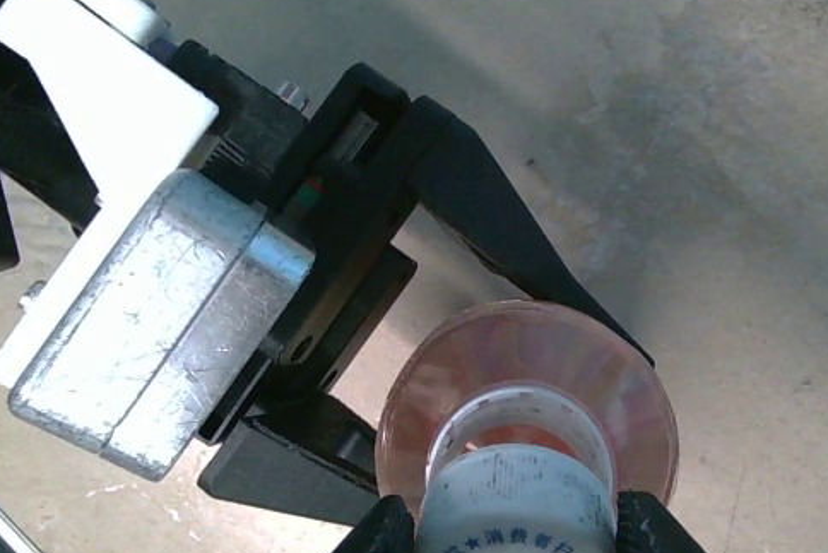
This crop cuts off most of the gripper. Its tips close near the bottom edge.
The horizontal and vertical correction to target the bottle at column 524, row 415 is 0.1 centimetres to the right and 0.6 centimetres up.
The gap from the gripper tips to the white cap at column 515, row 543 is around 0.5 centimetres.
Only counting the approach direction, the bottle at column 524, row 415 is forward of the fingertip plane by 1.8 centimetres.
